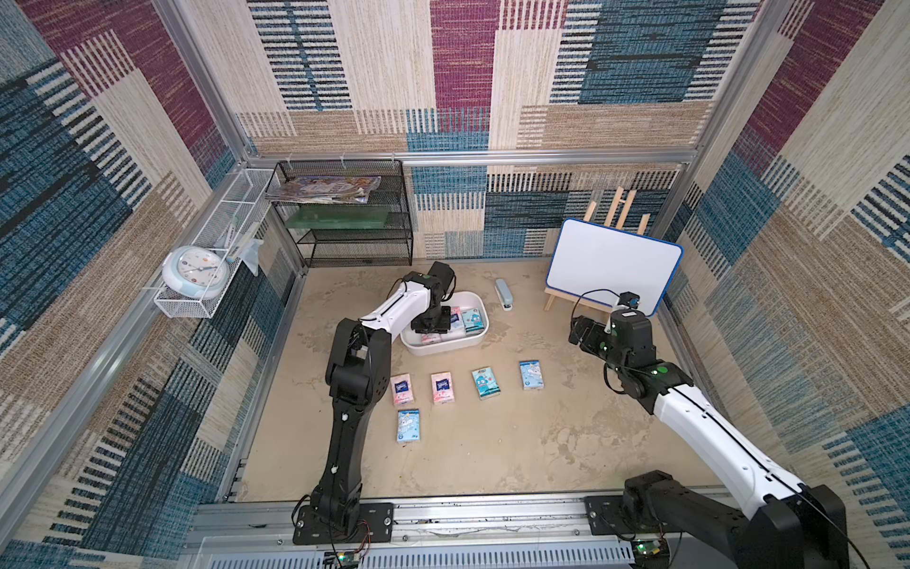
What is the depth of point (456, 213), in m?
1.125
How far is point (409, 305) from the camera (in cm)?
68.3
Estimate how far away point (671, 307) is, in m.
1.132
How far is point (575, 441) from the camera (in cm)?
85.4
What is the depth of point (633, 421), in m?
0.883
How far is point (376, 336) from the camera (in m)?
0.581
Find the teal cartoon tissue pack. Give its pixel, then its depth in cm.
(486, 385), 91.6 cm
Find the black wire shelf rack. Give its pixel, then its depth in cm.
(391, 246), 121.4 cm
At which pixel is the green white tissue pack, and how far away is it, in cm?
(472, 318), 104.2 cm
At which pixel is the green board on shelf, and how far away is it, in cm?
(306, 216), 100.5 cm
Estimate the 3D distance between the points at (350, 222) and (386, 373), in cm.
49.5
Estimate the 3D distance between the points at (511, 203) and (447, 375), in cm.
55.5
